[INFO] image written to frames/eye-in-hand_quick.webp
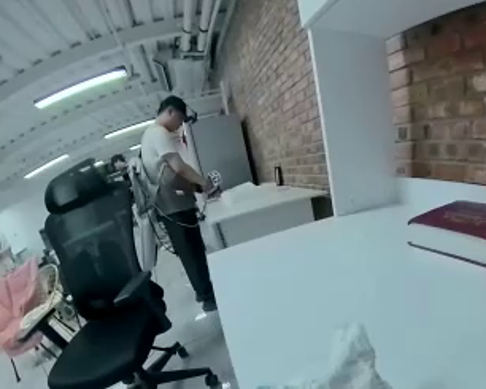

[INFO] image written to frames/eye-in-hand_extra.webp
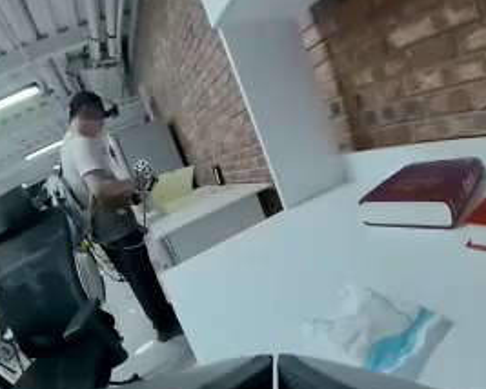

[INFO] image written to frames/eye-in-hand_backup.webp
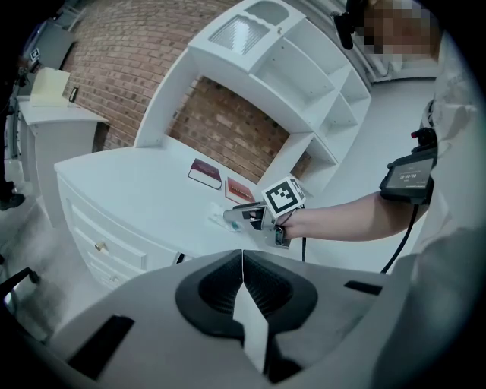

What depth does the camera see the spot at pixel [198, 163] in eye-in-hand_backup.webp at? ~56.8 cm
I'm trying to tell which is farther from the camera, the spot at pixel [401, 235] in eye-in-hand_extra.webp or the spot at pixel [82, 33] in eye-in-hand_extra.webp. The spot at pixel [82, 33] in eye-in-hand_extra.webp
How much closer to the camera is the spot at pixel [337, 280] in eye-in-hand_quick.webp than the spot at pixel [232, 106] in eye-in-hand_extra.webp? 114.7 cm
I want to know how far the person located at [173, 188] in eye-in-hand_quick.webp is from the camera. ~161.7 cm
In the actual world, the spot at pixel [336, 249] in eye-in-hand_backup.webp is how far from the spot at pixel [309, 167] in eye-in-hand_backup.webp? ~65.5 cm
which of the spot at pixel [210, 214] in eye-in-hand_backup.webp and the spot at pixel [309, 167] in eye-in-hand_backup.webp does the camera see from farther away The spot at pixel [309, 167] in eye-in-hand_backup.webp
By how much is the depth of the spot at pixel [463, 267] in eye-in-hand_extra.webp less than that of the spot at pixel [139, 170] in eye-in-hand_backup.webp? 5.7 cm
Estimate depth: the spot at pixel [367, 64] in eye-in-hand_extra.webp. ~66.7 cm
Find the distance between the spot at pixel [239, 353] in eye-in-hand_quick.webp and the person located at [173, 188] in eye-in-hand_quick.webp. ~146.3 cm
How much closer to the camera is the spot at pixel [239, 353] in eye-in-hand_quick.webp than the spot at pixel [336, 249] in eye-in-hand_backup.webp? 42.4 cm
